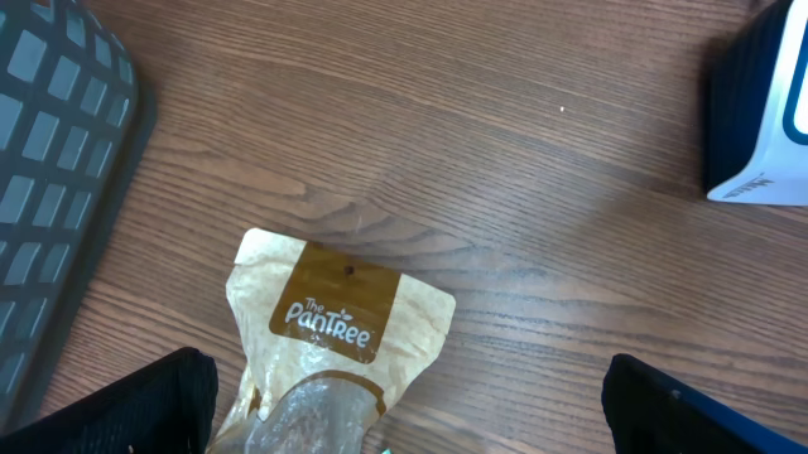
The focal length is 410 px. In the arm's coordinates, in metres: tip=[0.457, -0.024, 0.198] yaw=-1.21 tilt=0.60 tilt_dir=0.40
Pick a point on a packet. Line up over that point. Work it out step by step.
Packet: at (344, 322)
Where the gripper would land: (410, 318)
Error right in the image ~ -0.041 m
Error up in the image ~ -0.002 m
Image right, in the arm's axes = (cos(yaw), sin(yaw)) = (cos(-1.21), sin(-1.21)) = (0.353, -0.936)
Image up, in the arm's axes = (-sin(yaw), cos(yaw)) = (0.936, 0.353)
Move = error right * image right + error up * image up = -0.041 * (0.353, -0.936) + (-0.002) * (0.936, 0.353) = (-0.016, 0.038) m
Goal = tip + move = (0.457, -0.024) + (-0.016, 0.038) = (0.441, 0.014) m
Length of the move = sqrt((-0.016)**2 + 0.038**2) = 0.041 m
Lined up before moving (within 0.02 m)? 0.041 >= 0.02, so no
